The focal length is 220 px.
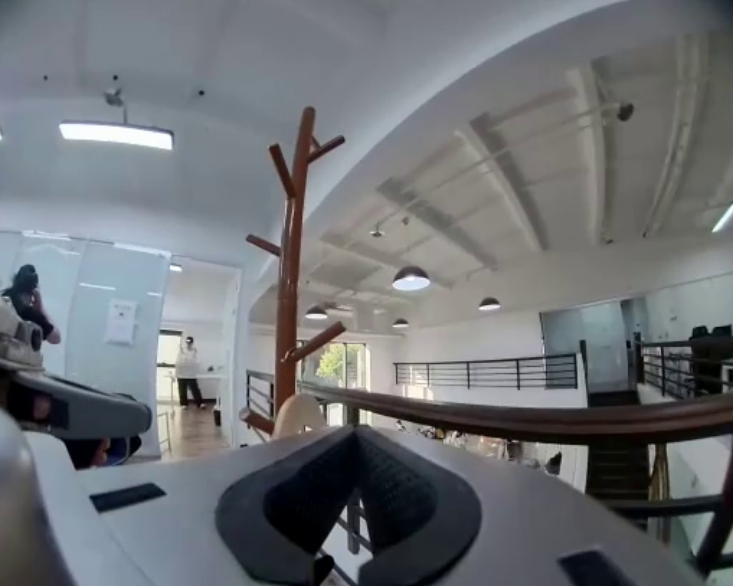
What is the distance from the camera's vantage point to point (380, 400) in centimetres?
80.0

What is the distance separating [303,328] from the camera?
606.2cm

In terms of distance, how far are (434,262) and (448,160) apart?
116.26 inches

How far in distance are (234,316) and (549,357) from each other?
20.486ft

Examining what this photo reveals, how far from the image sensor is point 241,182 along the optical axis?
2567 mm

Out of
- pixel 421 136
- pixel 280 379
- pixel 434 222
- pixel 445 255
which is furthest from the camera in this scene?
pixel 445 255

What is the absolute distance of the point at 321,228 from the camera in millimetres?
1727

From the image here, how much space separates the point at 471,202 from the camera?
3522mm

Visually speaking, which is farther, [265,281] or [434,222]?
[434,222]

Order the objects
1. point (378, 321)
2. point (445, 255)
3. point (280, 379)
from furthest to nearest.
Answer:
point (378, 321), point (445, 255), point (280, 379)

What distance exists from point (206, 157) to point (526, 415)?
3425 mm

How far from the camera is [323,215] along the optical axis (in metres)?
1.572

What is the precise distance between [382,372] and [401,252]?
442.7 cm

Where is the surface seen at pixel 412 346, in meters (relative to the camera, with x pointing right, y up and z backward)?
(1.507, -1.711, -6.849)

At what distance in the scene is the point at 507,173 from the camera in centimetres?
285.2

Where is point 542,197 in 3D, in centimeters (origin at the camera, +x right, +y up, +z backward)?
(310.9, 175.5, -319.4)

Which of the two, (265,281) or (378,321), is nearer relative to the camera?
(265,281)

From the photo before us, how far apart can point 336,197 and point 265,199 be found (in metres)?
2.163

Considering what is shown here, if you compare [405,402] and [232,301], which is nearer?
[405,402]

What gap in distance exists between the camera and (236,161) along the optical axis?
2.259 m

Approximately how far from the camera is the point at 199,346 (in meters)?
3.956

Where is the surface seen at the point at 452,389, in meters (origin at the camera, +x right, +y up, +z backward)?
(2.514, -2.725, -5.670)

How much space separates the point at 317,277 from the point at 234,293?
10.376 ft
